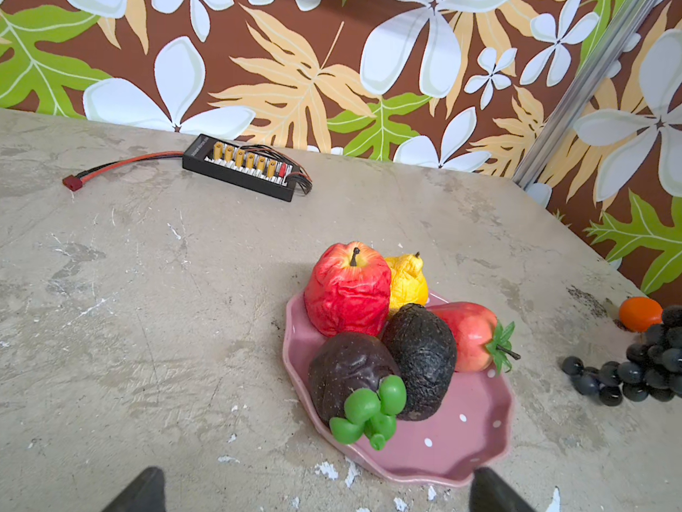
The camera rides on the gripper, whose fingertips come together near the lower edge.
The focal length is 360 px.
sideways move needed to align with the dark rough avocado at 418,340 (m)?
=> It's 0.072 meters right.
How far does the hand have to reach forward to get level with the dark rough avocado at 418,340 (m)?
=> About 0.150 meters.
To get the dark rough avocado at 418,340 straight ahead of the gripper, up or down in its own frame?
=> Move down.
